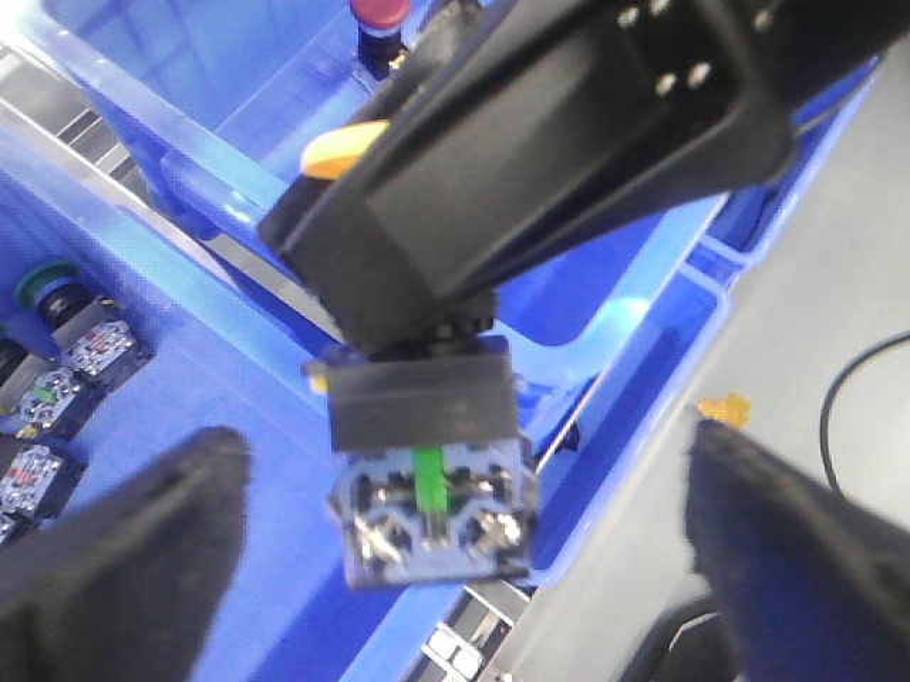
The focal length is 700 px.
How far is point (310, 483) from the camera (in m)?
0.398
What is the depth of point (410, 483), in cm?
13.1
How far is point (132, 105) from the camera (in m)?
0.326
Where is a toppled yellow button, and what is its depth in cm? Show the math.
Pixel: (339, 148)
Opposite edges: (308, 177), (363, 123)
Size in the image = √((363 − 308)² + (177 − 123)²) = 77 px
Physical size ≈ 1.6 cm
Depth = focal length × physical size / size in the image = 700 × 1.6 / 77 = 14.5 cm
